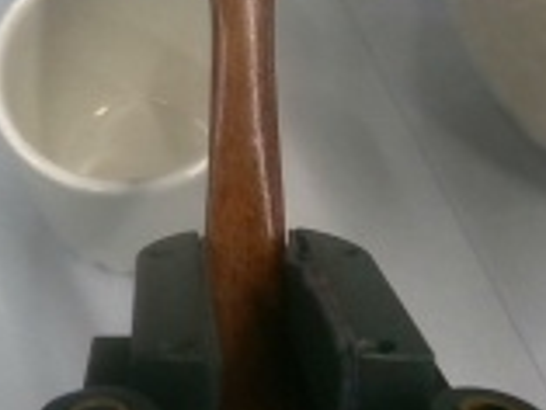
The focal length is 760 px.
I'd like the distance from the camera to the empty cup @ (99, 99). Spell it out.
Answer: Twenty-two centimetres.
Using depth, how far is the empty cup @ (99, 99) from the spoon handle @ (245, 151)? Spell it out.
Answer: Fourteen centimetres.
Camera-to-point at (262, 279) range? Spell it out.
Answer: Nine centimetres.
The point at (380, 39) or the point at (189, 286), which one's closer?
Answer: The point at (189, 286).
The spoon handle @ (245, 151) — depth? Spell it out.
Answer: Ten centimetres.
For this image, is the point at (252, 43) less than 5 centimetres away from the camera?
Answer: No.
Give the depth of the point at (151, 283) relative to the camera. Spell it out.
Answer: Nine centimetres.
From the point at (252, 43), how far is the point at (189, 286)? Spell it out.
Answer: Three centimetres.
